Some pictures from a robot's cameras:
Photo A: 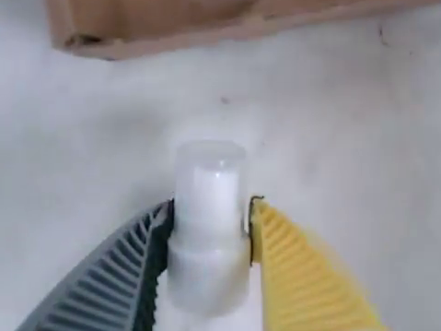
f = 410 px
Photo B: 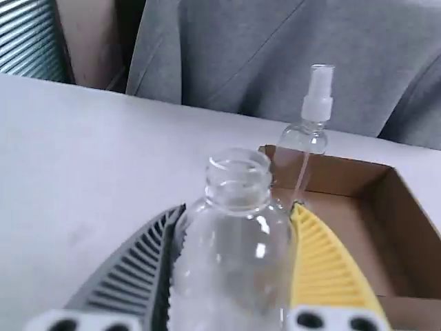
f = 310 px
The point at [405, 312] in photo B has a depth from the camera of 246 millimetres.
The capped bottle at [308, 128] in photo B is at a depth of 283 millimetres.
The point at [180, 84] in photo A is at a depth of 146 millimetres.
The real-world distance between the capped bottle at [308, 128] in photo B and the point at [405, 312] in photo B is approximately 169 millimetres.
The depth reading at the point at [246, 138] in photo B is 521 millimetres.
